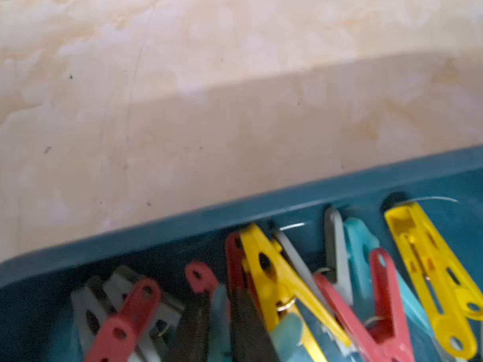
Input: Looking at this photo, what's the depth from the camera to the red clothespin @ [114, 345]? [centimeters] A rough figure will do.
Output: 9 centimeters
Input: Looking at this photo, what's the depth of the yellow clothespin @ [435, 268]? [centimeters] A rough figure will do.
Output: 11 centimeters
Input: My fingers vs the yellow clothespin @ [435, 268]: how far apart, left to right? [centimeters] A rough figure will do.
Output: 9 centimeters to the right
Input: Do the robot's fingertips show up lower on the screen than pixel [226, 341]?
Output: no
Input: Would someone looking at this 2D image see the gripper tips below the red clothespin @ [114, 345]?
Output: no
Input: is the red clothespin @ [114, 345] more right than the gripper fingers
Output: no
